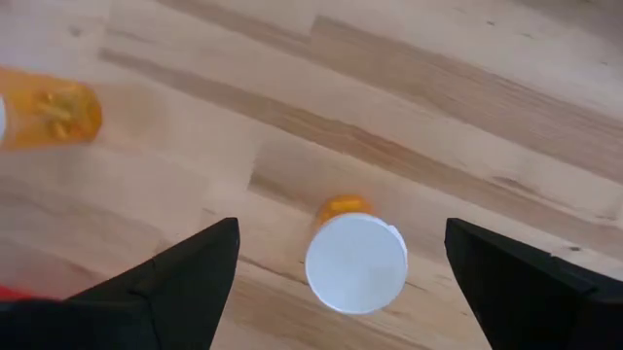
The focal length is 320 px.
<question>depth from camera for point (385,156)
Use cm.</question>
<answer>19.6 cm, roughly.</answer>
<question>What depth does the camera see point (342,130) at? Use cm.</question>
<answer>Looks like 19.5 cm.</answer>
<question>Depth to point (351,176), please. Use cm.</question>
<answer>Depth: 19.9 cm.</answer>
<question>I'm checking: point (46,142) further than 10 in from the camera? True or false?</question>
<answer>False</answer>
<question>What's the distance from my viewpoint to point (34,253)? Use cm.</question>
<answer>Depth: 21.3 cm.</answer>
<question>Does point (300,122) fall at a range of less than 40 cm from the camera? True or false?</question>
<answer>True</answer>
